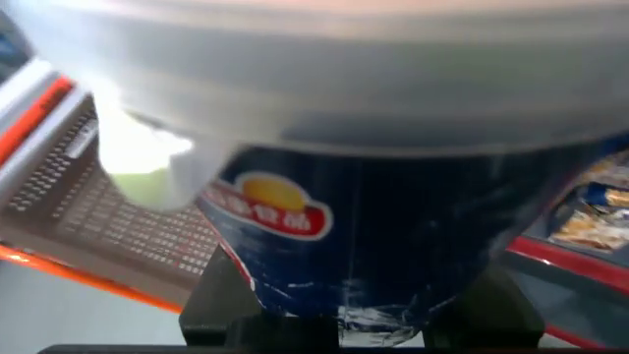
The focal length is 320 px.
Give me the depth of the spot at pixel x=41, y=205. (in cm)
44.7 centimetres
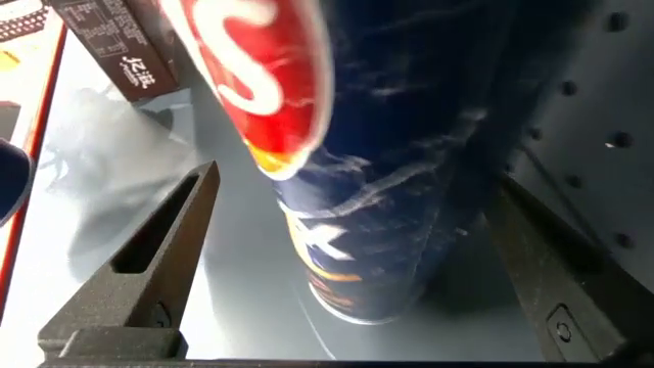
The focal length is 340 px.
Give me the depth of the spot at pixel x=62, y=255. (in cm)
21.6 centimetres
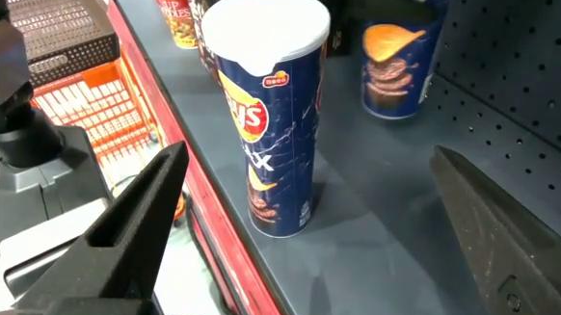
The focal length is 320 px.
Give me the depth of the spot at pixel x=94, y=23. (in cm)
76.4 centimetres
